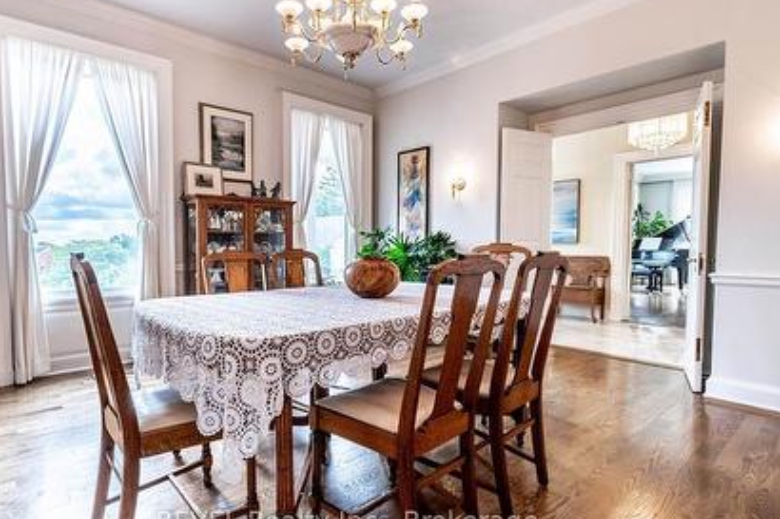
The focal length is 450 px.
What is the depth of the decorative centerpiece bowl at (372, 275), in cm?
216.2
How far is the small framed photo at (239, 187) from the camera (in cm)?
451.2
